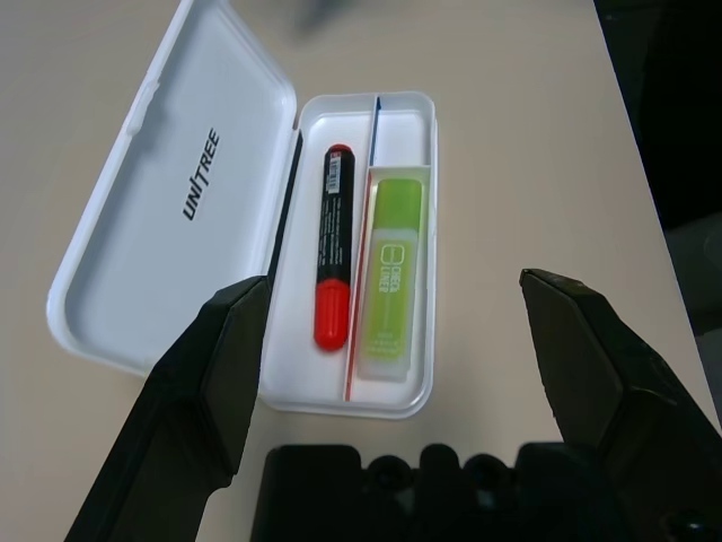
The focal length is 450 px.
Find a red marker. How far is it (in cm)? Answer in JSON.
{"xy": [340, 163], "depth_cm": 25.2}
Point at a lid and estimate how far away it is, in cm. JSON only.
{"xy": [178, 223], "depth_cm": 19.2}
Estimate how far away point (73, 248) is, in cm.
15.0
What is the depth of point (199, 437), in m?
0.08
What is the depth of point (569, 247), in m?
0.23
